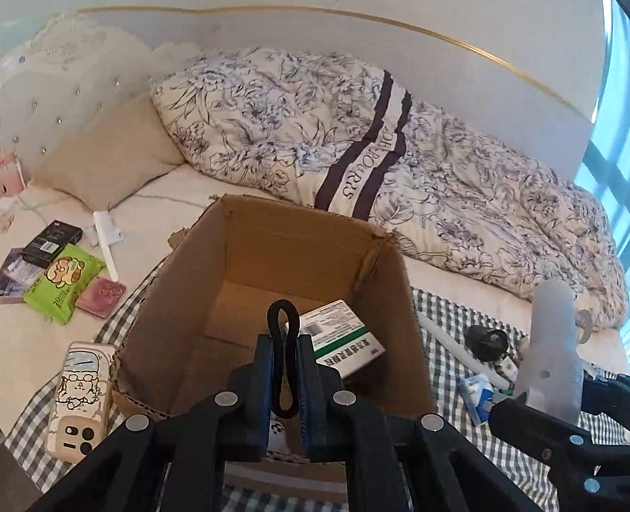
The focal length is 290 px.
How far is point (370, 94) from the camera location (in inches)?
29.48

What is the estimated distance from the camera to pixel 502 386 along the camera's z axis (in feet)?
1.16

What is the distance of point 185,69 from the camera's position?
65.7 cm

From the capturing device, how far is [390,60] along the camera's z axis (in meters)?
1.00

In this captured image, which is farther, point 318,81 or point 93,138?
point 318,81

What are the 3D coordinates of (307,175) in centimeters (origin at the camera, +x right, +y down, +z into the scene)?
(-1.5, -17.3, 60.4)

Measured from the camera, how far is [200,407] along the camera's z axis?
68 mm

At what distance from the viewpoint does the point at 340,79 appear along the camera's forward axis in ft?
2.44

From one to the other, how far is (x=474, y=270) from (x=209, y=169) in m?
0.67

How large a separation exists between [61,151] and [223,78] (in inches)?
20.15

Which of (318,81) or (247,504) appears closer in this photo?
(247,504)

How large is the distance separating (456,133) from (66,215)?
45.33 inches

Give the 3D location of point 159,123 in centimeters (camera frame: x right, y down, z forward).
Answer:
(-42.3, -38.1, 66.4)

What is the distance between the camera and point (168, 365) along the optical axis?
0.24 m

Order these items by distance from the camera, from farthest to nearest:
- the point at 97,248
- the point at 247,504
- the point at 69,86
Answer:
the point at 69,86
the point at 97,248
the point at 247,504

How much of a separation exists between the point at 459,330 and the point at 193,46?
1.65 meters

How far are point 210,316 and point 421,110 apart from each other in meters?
0.91

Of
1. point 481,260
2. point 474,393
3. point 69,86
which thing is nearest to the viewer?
point 474,393

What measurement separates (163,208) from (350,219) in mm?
431

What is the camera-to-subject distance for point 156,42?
89.6 centimetres

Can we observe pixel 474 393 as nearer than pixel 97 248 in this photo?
Yes

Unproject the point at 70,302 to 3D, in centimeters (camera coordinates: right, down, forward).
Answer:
(-35.7, 6.5, 30.7)

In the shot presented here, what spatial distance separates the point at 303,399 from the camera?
3.07 inches
